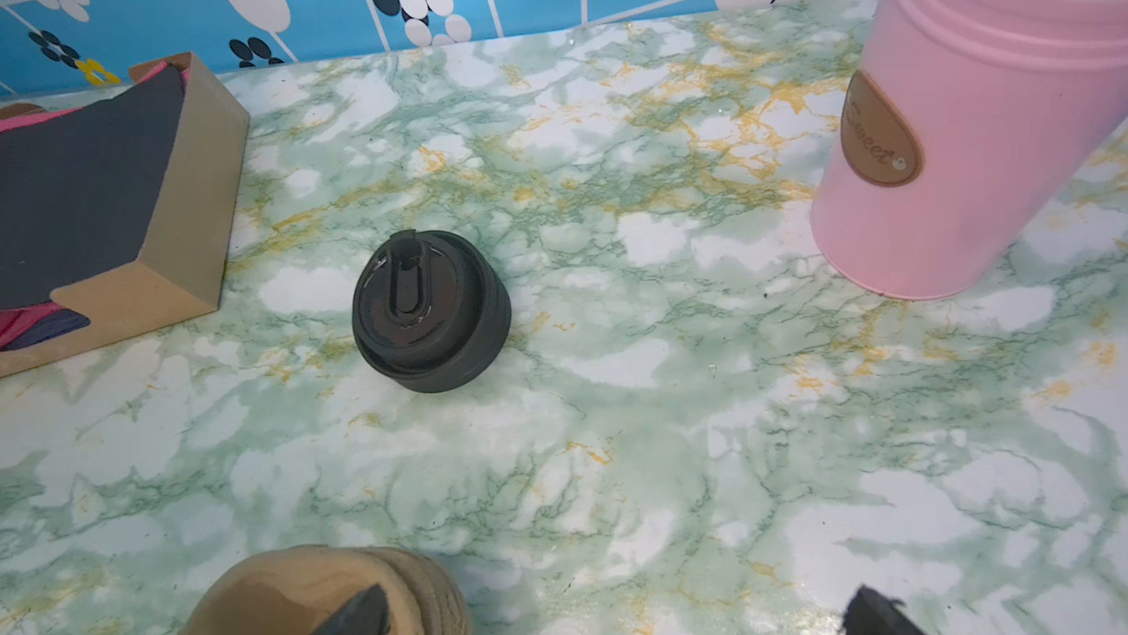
When handing tools across in bottom-to-top image order, which of the brown cup carrier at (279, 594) or the black plastic lid passes over first?
A. the brown cup carrier
B. the black plastic lid
A
Ignoring the half of the frame that the brown cup carrier is in, which half remains to look at, right or left?
A. left
B. right
B
